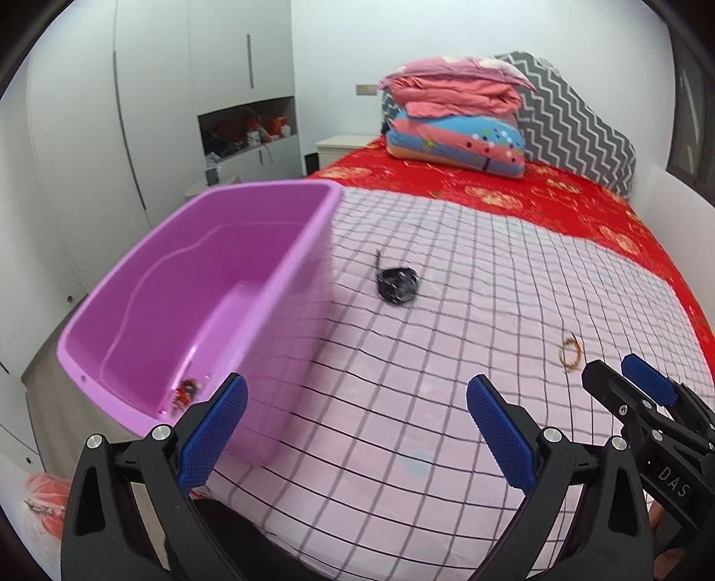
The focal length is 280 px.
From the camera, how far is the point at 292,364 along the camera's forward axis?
0.279 meters

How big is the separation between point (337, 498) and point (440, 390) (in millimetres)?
182

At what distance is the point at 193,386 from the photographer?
31.5cm

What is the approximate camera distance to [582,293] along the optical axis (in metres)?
0.451

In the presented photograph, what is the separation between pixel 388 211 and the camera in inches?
27.54

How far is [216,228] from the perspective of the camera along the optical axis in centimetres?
40.2

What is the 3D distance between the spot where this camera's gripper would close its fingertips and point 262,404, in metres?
0.130

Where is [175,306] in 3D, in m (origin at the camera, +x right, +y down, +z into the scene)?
(-0.269, 0.011, 0.340)

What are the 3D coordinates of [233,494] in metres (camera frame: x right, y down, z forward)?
(-0.136, 0.214, 0.220)

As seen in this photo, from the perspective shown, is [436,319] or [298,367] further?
[436,319]

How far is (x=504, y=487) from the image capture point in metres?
0.220

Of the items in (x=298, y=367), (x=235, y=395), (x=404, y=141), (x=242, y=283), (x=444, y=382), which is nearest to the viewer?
(x=235, y=395)

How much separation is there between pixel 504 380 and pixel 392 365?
16.0cm

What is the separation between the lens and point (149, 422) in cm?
11.3

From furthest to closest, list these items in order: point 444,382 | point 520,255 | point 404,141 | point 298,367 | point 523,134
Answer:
1. point 523,134
2. point 404,141
3. point 520,255
4. point 444,382
5. point 298,367

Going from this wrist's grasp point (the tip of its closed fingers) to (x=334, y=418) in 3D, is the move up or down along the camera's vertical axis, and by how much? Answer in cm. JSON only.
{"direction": "down", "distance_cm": 10.5}

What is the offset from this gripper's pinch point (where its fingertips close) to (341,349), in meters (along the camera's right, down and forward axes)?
(-0.023, 0.034, 0.241)

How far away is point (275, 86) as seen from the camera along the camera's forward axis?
159.0cm

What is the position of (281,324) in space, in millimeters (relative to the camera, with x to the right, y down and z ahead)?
(-65, 21, 225)

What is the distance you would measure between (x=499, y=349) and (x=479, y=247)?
0.285m

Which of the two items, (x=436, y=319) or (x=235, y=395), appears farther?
(x=436, y=319)

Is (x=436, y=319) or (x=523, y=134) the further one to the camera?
(x=523, y=134)

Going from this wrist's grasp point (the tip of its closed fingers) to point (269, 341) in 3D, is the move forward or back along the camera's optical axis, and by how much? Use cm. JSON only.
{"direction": "forward", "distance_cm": 7.5}

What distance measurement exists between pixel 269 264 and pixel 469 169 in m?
1.008

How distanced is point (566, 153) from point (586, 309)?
1.472 metres

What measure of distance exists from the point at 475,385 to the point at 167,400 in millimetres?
393

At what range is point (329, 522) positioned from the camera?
0.208m
